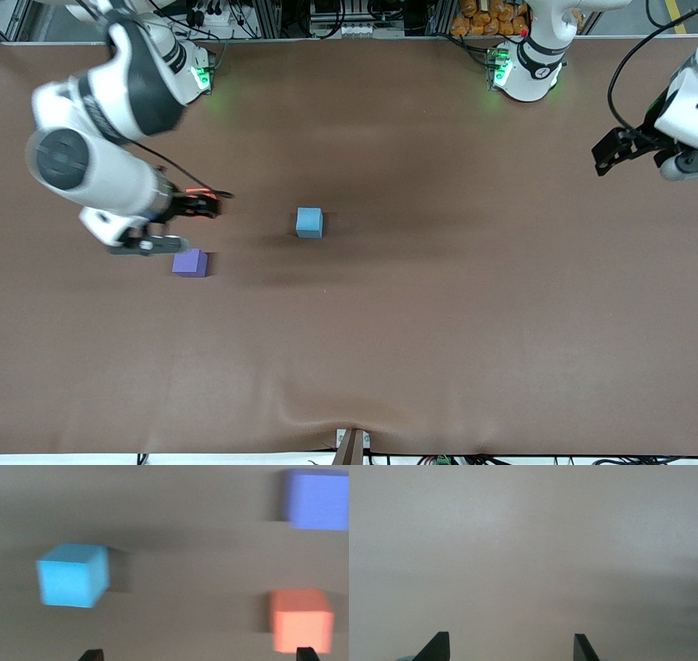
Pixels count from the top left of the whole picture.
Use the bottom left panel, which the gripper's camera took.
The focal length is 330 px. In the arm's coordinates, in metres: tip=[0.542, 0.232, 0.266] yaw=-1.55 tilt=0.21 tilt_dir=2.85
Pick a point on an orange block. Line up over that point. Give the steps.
Orange block: pixel (301, 620)
Going straight down, the gripper lands at: (225, 515)
Offset right in the picture ≈ 0.095 m
Offset up in the picture ≈ -0.117 m
Picture right, in the arm's axes = (cos(yaw), sin(yaw)) = (cos(-1.55), sin(-1.55)) = (0.021, -1.000)
Picture up, in the arm's axes = (-sin(yaw), cos(yaw)) = (1.000, 0.021)
Move = offset right × picture right + offset up × picture up = 0.095 × (0.021, -1.000) + (-0.117) × (1.000, 0.021) = (-0.115, -0.097) m
Goal = tip + move = (0.542, 0.232) + (-0.115, -0.097) = (0.427, 0.135) m
Length of the move = √((-0.115)² + (-0.097)²) = 0.150 m
Lined up before moving (within 0.02 m)? 0.150 ≥ 0.02, so no
